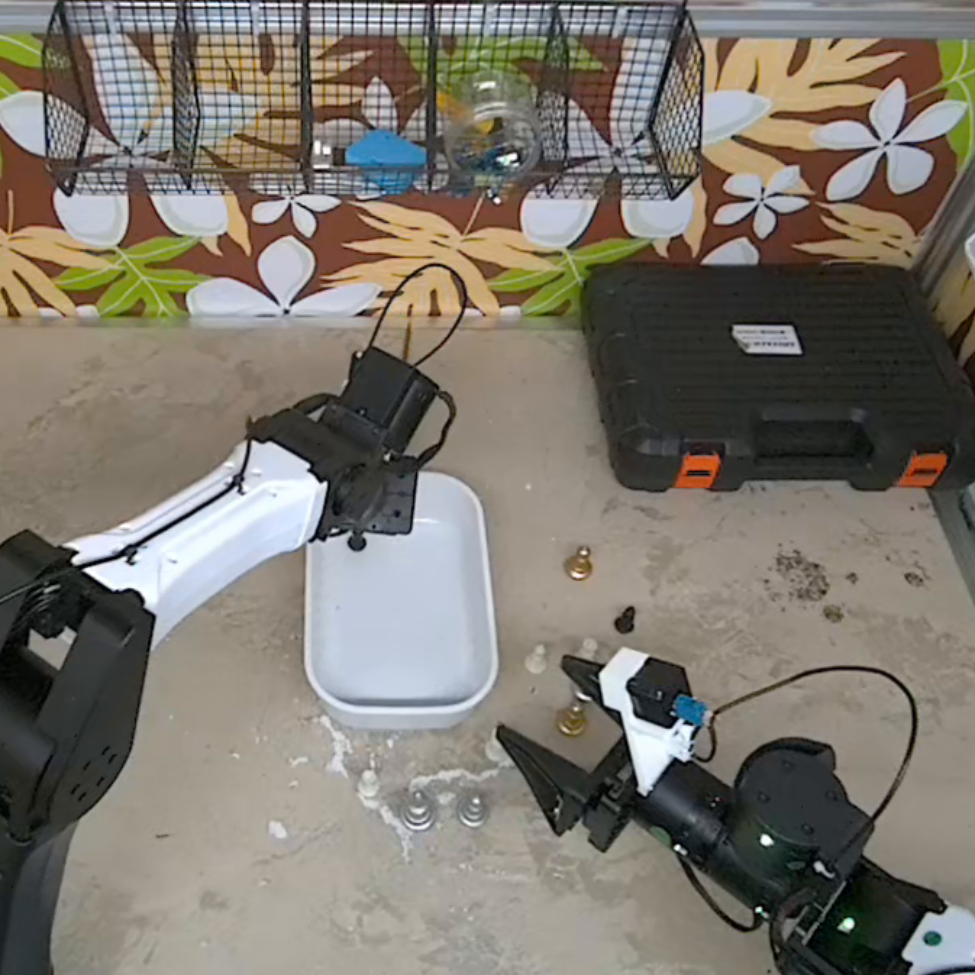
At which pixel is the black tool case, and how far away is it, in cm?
(745, 375), 110.7 cm
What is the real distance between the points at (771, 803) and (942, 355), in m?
0.702
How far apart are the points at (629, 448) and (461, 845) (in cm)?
41.3
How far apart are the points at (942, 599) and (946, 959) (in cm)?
51.1
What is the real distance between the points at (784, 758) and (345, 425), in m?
0.350
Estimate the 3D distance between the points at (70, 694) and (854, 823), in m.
0.443
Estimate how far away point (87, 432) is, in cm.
113.6
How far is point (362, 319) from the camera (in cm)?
126.8
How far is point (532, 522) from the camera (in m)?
1.072
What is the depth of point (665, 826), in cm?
69.4
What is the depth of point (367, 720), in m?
0.931
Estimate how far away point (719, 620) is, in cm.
99.5
